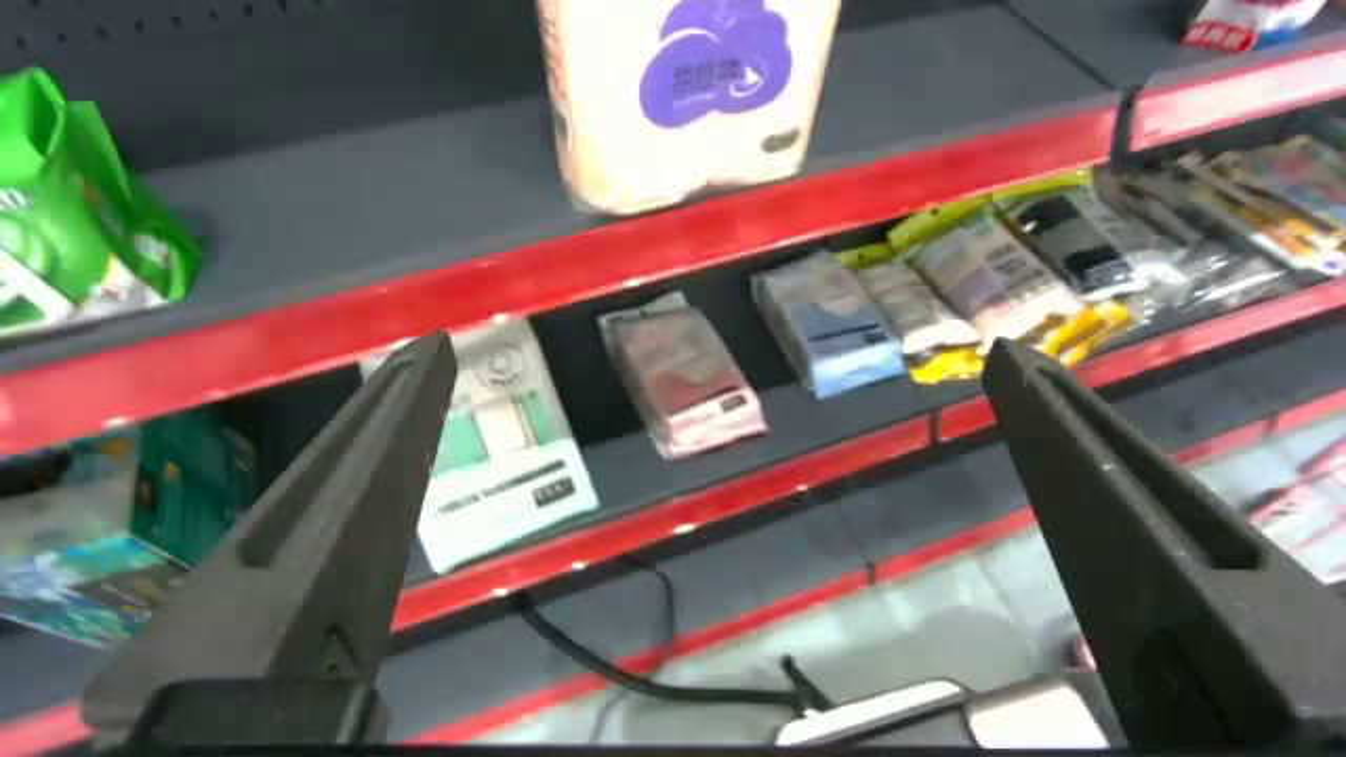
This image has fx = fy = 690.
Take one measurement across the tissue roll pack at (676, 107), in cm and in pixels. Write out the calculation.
Physical span: about 14.4 cm
Opposite edges: (552, 107), (814, 107)
Span in pixels = 814 - 552 = 262 px
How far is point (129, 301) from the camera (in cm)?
35.4
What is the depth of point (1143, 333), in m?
0.851
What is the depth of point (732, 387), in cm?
77.3
